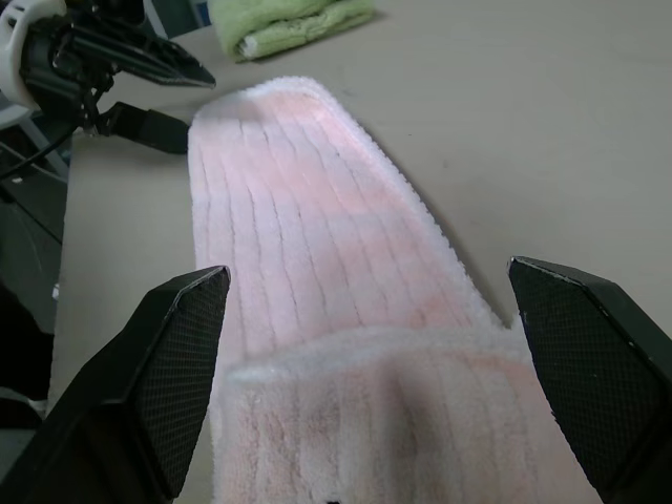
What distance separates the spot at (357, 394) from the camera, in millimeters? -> 144 millimeters from the camera.
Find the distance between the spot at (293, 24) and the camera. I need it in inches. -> Looks like 15.7 inches.
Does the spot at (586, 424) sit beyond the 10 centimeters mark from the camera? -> nope
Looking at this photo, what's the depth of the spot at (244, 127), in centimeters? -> Looks like 29.8 centimeters.
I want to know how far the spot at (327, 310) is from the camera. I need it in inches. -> Roughly 6.8 inches.
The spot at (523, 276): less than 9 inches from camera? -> yep
